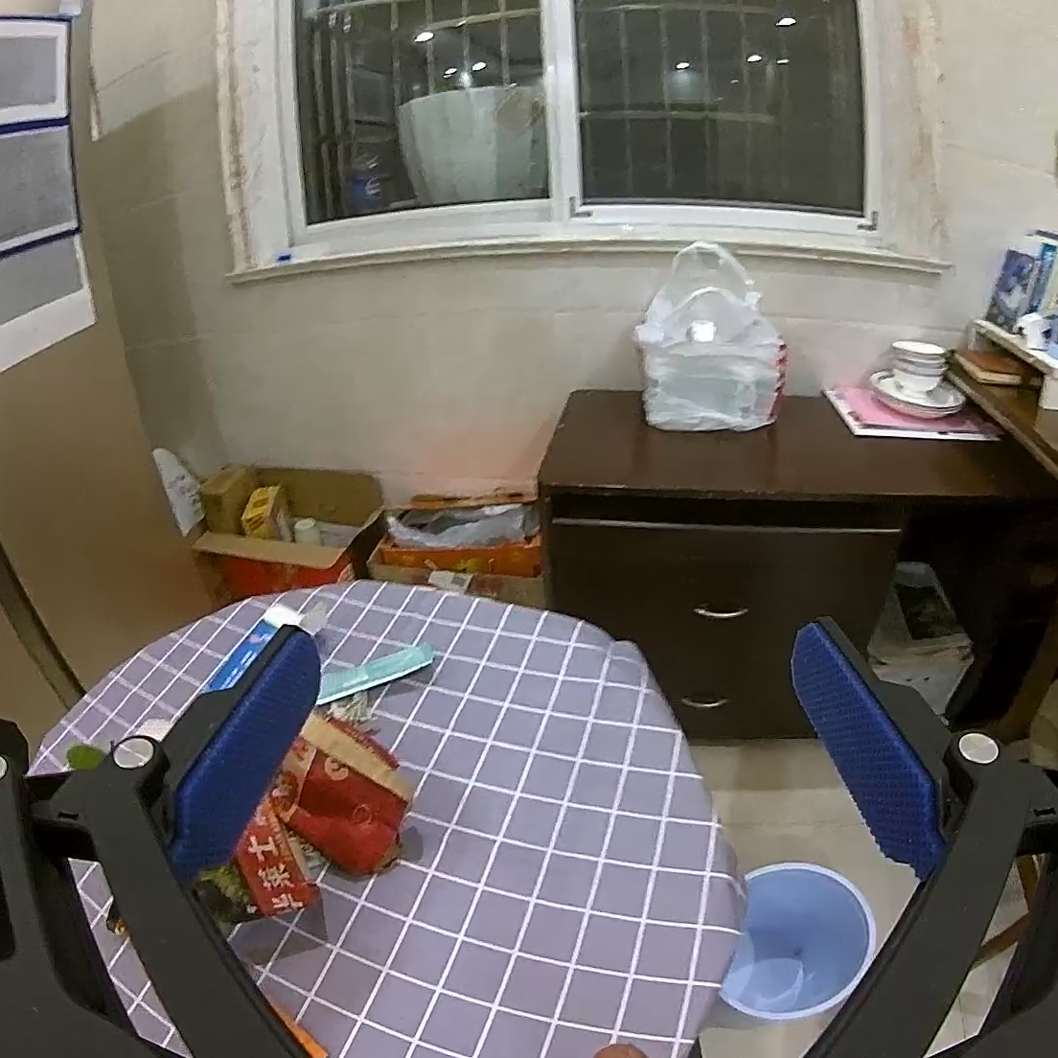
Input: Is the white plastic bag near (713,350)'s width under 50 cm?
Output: yes
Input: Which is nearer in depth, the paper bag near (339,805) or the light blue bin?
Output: the paper bag
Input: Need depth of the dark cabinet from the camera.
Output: 83.3 cm
